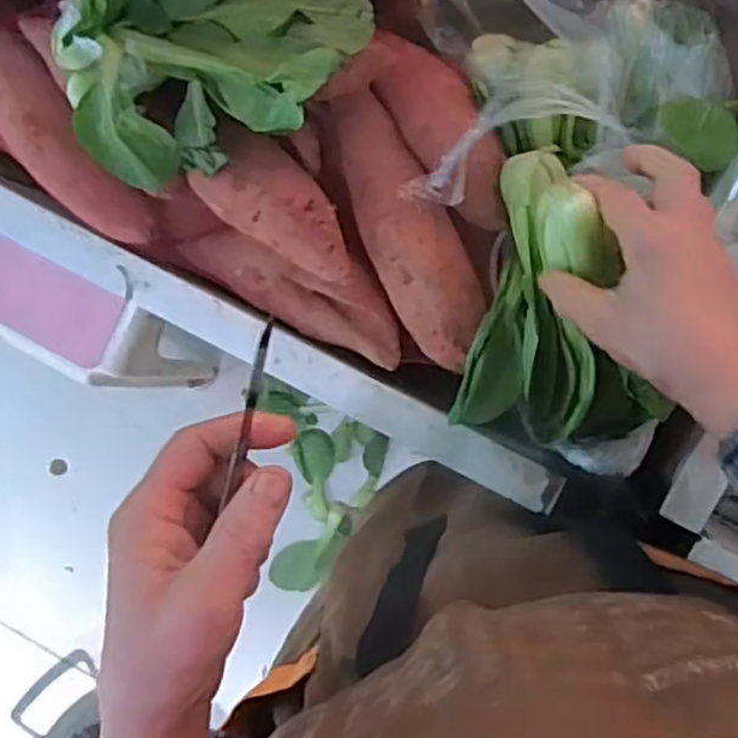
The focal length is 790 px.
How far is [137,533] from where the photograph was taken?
0.341 metres

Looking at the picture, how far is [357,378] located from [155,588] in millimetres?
218

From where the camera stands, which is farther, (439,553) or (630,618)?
(439,553)

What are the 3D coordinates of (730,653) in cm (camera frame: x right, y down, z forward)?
(13.0, 10.1, 26.8)

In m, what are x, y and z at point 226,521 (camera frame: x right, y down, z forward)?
(-0.056, 0.062, 0.336)

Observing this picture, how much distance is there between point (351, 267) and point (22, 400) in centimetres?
128.0

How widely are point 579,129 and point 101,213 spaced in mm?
320

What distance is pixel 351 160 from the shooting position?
0.502m

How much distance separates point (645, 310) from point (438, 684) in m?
0.197

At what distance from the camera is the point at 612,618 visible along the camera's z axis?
0.998 feet

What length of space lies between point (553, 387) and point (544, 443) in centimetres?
3.7

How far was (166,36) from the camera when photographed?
18.12 inches

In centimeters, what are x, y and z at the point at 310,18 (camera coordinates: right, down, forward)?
(-3.0, -20.3, 45.6)

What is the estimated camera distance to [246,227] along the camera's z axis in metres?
0.497

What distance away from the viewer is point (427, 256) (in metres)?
0.484

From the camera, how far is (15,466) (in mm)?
1623

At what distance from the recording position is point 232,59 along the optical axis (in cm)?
46.0

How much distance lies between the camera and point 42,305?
3.729 feet

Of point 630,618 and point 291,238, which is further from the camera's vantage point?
point 291,238

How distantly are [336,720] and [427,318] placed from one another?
250mm
